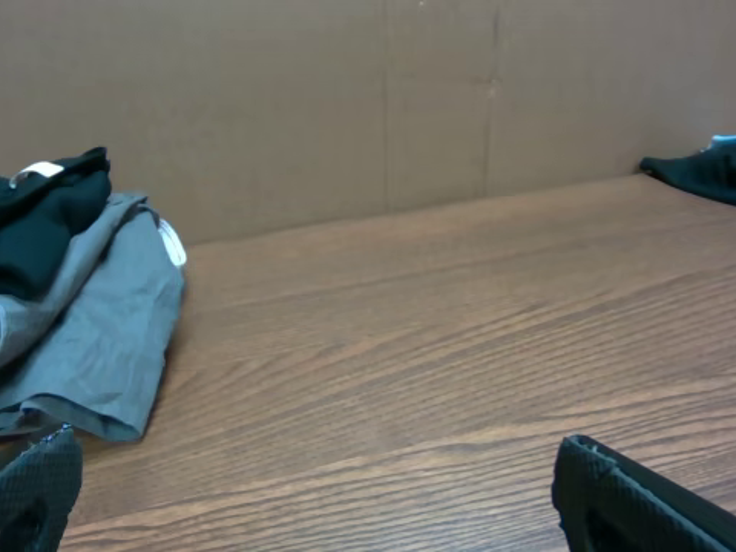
The estimated depth of the grey garment @ column 82, row 382 from the camera is 0.308 m.
The lateral offset of the grey garment @ column 82, row 382 from the gripper fingertips is 0.148 m left.
